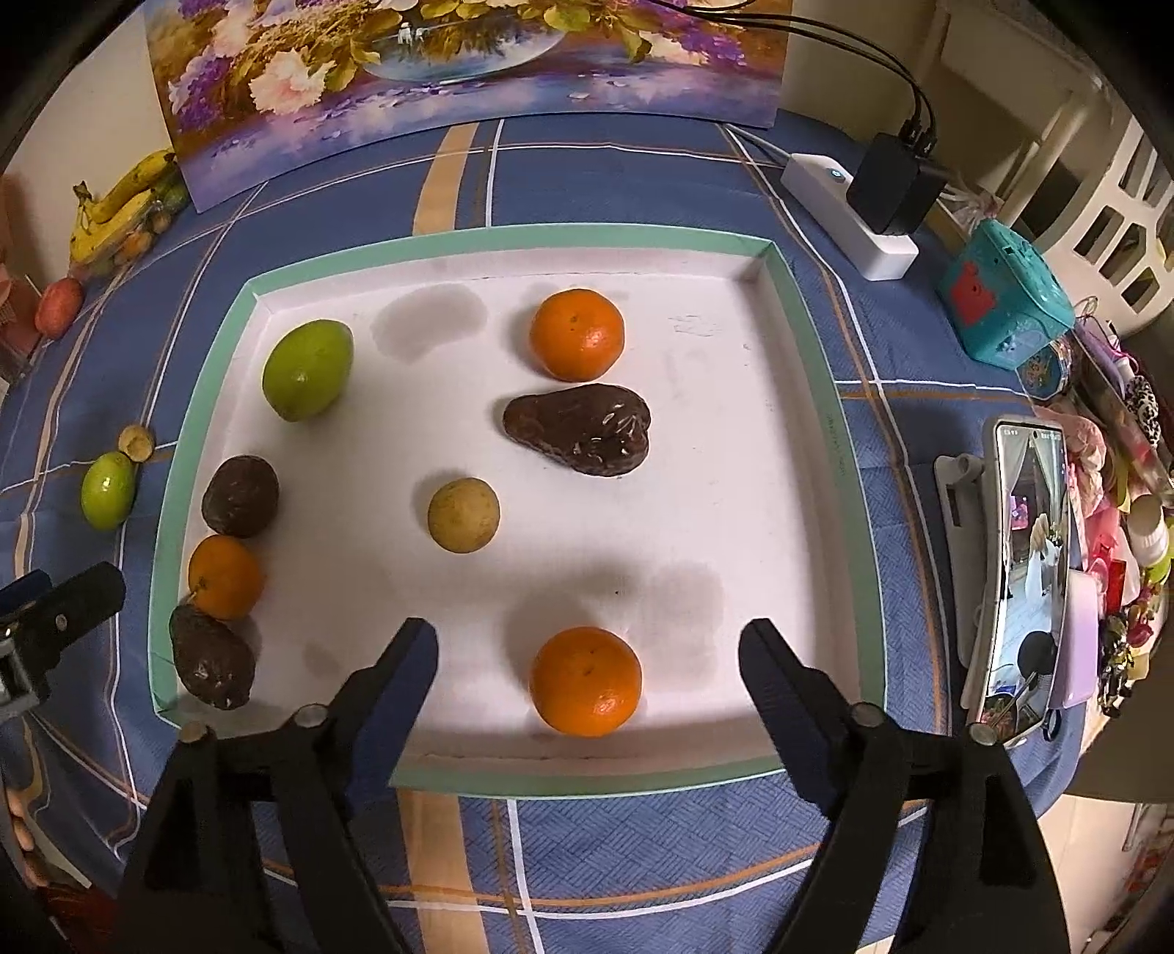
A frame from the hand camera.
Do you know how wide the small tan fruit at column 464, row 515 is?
about 26 millimeters
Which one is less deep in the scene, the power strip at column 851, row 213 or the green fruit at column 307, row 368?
the green fruit
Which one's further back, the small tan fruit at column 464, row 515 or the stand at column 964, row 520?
the stand
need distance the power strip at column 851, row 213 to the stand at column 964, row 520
about 207 millimeters
